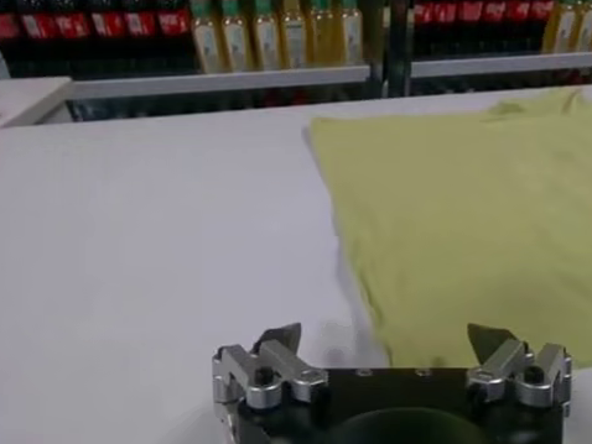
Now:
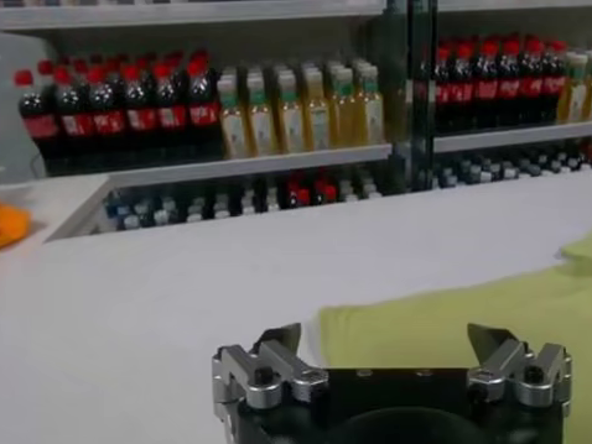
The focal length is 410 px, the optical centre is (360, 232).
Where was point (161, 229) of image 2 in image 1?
[116, 122]
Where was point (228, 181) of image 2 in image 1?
[203, 98]
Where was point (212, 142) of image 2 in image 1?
[185, 56]
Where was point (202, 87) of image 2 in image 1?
out of view
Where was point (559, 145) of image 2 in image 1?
[544, 77]
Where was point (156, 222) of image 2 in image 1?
hidden
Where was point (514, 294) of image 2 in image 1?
[447, 182]
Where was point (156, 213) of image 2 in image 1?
hidden
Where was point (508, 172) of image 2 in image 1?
hidden
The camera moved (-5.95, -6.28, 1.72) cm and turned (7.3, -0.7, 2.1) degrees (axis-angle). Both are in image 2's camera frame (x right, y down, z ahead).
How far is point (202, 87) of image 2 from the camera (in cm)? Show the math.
Match in image 1: out of view, so can't triangulate
Depth by eye ~ 96.5 cm
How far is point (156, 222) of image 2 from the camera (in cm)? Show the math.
Match in image 1: hidden, so can't triangulate
Depth by eye ~ 106.4 cm
